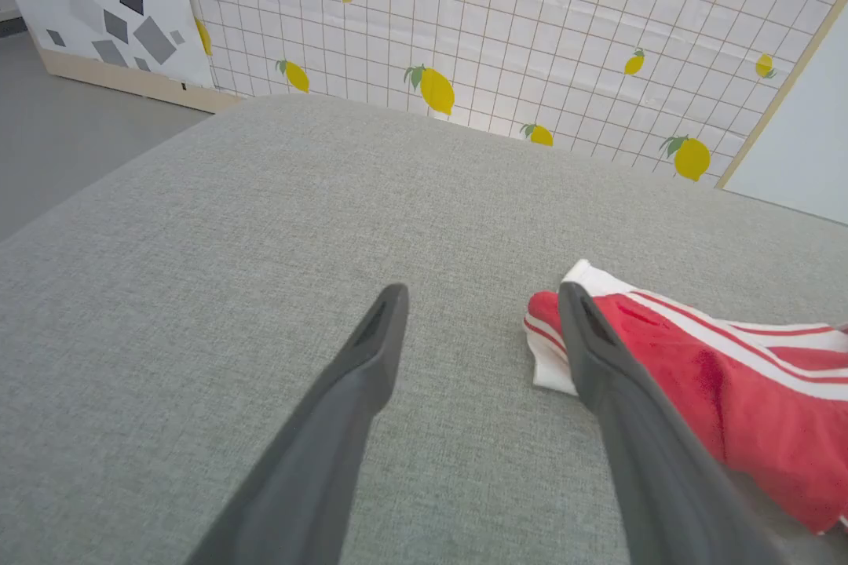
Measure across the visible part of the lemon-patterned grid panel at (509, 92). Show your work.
Real size ≈ 123.7 cm
Opposite edges: (227, 92), (778, 92)
Size in the image = 778 - 227 = 551 px
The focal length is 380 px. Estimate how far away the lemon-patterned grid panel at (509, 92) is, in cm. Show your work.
Depth = focal length × real size / size in the image = 380 × 123.7 / 551 = 85.3 cm
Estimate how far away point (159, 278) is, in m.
0.19
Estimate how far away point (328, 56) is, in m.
0.84
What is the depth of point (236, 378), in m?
0.16
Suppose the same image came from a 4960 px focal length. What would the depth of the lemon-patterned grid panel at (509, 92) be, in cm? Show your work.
Depth = focal length × real size / size in the image = 4960 × 123.7 / 551 = 1113.5 cm
